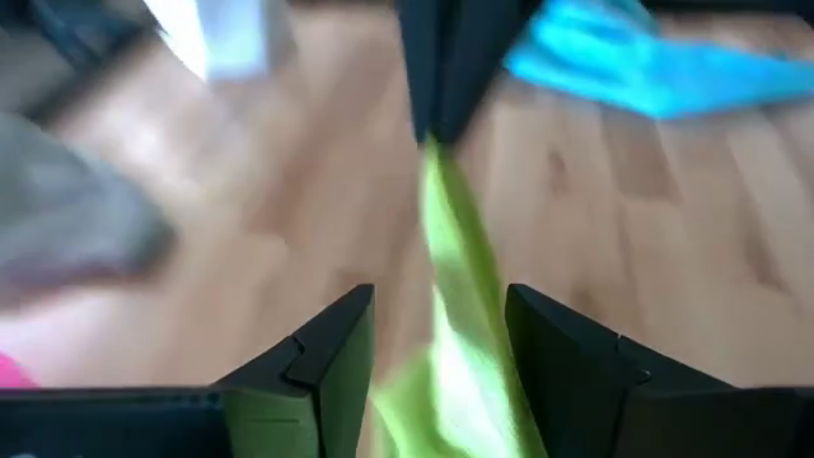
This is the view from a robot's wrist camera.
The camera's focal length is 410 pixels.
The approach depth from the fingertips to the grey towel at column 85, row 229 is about 14 centimetres.
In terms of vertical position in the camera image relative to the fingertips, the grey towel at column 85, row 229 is further up.
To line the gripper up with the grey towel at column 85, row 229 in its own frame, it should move 21 centimetres to the left and 3 centimetres down.
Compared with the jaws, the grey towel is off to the left.
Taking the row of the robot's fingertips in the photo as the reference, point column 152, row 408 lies below it.
